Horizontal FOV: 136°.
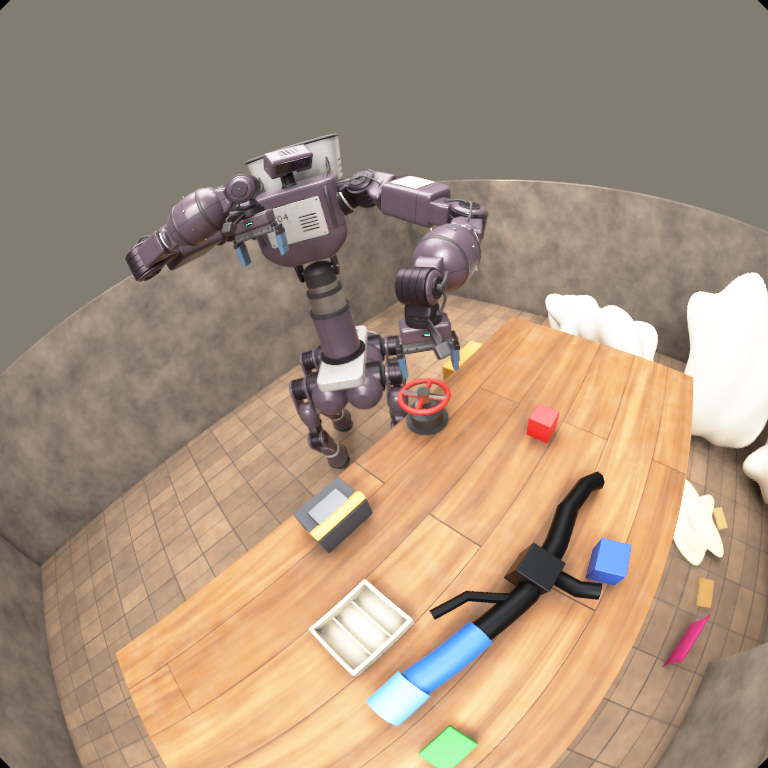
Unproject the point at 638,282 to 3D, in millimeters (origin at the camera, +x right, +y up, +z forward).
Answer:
(1753, 699, 1665)

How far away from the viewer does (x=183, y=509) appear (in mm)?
1552

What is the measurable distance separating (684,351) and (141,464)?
12.970 feet

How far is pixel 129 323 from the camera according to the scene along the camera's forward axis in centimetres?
149.5

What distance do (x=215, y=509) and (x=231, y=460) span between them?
0.361m

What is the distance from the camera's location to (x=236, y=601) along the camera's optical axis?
1.431 feet

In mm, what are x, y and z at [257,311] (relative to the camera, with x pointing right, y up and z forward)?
(-892, 511, 2122)

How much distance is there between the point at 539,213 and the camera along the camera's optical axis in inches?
76.26

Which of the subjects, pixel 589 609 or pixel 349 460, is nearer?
pixel 589 609

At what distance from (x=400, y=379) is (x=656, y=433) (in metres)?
0.950

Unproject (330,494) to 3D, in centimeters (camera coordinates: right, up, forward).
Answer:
(-9.3, -19.2, 53.5)

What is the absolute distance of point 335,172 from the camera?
3.143ft

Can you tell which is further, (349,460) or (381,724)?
(349,460)

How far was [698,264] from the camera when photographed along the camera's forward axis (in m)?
1.250

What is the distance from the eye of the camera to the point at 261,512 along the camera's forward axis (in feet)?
4.870

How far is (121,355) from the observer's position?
1510mm

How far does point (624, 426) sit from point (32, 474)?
291.4 centimetres

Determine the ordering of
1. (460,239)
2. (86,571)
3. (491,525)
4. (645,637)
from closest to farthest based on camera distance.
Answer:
(491,525)
(460,239)
(645,637)
(86,571)

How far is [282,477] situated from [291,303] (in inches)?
50.90

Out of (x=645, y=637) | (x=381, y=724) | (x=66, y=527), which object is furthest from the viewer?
(x=66, y=527)

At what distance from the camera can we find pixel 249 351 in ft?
7.154

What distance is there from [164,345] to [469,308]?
2419 mm

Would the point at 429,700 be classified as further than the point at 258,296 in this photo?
No
